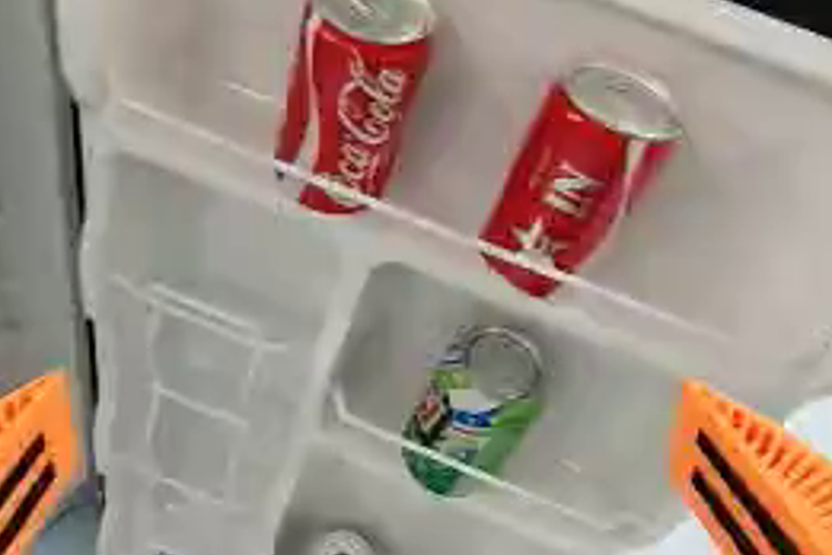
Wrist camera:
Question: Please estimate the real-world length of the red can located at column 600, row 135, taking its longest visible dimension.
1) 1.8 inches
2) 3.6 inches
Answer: 2)

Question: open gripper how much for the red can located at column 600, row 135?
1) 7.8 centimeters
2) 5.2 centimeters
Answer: 2)

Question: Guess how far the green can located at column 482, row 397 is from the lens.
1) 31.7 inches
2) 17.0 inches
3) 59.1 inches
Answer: 2)

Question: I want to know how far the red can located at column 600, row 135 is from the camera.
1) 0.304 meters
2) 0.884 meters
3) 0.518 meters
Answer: 1)

